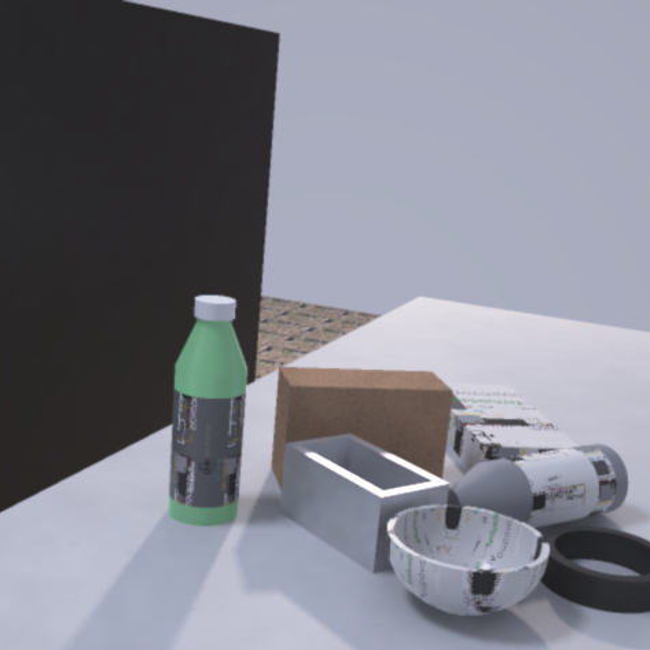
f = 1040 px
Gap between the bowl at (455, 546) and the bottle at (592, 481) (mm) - 26mm
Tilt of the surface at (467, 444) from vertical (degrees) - 0 degrees
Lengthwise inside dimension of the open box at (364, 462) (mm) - 104mm
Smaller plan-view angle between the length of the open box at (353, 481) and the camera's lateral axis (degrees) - 54 degrees
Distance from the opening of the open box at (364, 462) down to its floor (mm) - 51mm
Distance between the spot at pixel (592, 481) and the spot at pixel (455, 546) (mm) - 161mm
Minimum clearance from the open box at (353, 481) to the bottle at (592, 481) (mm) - 7mm
